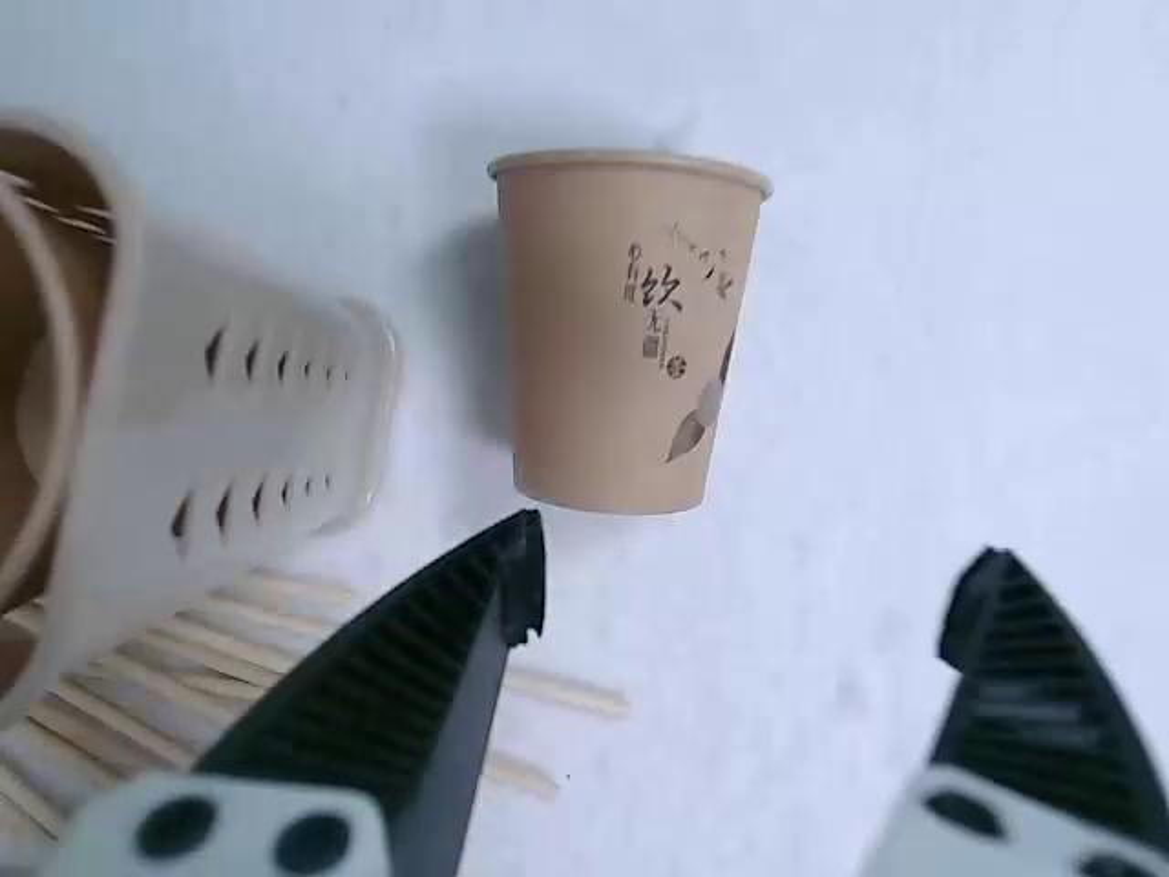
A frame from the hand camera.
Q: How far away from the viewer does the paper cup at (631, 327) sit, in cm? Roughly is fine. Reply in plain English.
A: From where the picture was taken, the paper cup at (631, 327) is about 20 cm away.
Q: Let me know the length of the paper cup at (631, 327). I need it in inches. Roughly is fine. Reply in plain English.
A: At full length, the paper cup at (631, 327) measures close to 3 in.
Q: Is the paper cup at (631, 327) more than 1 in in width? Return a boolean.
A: true
